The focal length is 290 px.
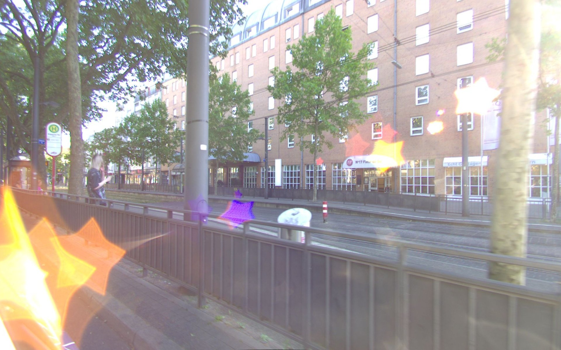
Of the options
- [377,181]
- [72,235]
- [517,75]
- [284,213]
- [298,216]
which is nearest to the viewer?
[517,75]

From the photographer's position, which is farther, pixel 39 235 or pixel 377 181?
pixel 377 181

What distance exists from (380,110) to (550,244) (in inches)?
938

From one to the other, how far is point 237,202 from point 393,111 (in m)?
18.3

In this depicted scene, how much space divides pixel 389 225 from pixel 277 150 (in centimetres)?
2916

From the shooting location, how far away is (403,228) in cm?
997

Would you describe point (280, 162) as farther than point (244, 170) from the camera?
No

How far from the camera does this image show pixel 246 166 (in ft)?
144

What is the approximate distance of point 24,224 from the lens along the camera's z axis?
28.1 feet

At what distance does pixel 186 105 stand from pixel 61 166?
95420 mm

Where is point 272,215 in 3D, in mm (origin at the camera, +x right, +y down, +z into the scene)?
(-180, 1903, 13835)

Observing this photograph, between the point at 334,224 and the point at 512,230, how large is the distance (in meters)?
5.76

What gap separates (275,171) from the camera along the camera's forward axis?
39.2 meters

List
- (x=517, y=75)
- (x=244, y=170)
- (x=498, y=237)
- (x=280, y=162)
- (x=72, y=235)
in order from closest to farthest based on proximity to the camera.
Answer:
(x=517, y=75), (x=72, y=235), (x=498, y=237), (x=280, y=162), (x=244, y=170)

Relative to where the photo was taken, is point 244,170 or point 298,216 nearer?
point 298,216

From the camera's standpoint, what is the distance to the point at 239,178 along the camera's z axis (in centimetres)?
4449

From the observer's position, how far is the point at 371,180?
99.7ft

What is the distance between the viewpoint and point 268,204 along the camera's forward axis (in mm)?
18146

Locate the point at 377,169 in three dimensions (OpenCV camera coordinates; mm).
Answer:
(10382, -468, 30008)

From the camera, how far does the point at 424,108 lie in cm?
2674

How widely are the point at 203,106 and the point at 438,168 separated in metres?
27.0

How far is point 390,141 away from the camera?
2878 cm

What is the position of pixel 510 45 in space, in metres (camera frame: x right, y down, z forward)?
(1.50, -0.80, 1.87)
